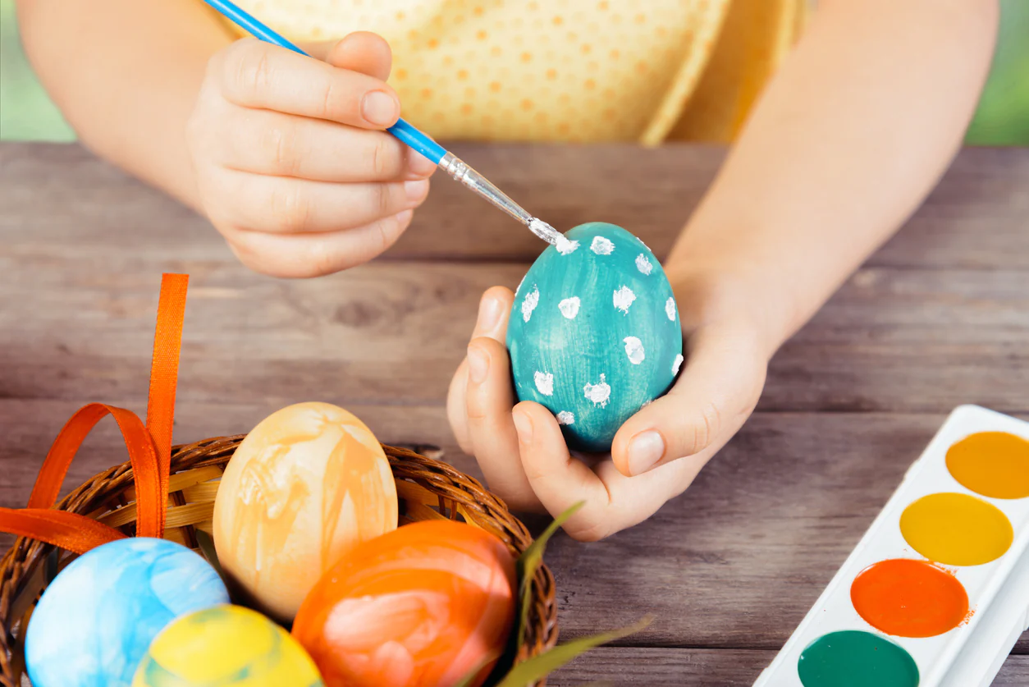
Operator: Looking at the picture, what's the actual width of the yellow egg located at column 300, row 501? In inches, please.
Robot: 2.0 inches.
